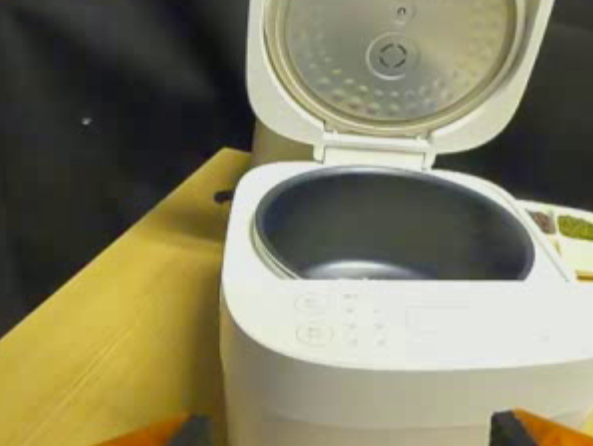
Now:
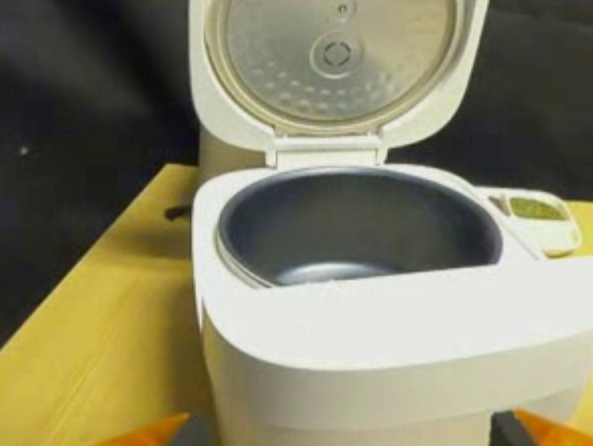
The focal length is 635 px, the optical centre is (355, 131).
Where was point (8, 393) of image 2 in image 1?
[31, 356]
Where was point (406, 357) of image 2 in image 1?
[411, 363]
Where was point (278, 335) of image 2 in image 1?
[298, 327]
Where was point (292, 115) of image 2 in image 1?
[344, 112]
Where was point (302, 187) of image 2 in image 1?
[343, 184]
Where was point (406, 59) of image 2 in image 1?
[462, 66]
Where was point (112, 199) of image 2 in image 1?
[165, 176]
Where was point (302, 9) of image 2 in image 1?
[362, 8]
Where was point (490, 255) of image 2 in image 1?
[520, 269]
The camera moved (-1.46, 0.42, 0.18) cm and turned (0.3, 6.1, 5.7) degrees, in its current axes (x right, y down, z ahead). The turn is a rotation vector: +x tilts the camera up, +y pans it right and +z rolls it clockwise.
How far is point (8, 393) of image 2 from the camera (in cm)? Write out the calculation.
Same point in image 1: (31, 356)
Lens distortion: too large to triangulate
Depth by eye: about 41.0 cm
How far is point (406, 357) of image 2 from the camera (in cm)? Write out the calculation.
Same point in image 1: (411, 363)
Lens distortion: too large to triangulate
Depth by eye: about 27.0 cm
